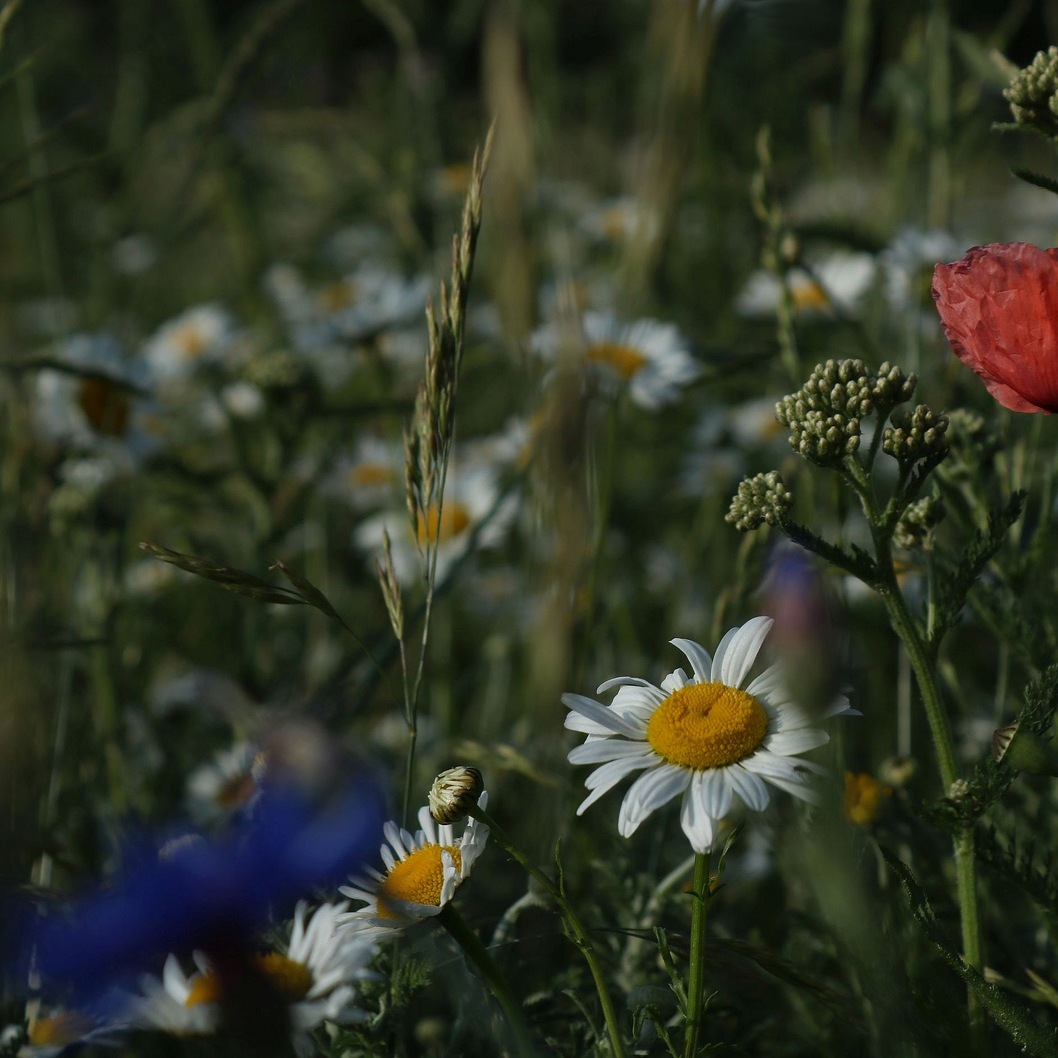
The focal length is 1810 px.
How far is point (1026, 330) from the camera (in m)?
0.29
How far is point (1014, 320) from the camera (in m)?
0.29
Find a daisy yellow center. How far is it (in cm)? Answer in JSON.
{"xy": [268, 969], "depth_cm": 30.6}
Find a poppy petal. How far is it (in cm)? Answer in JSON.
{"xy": [1022, 328], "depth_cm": 29.3}
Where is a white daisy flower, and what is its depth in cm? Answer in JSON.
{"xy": [698, 736], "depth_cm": 31.7}
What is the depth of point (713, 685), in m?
0.33
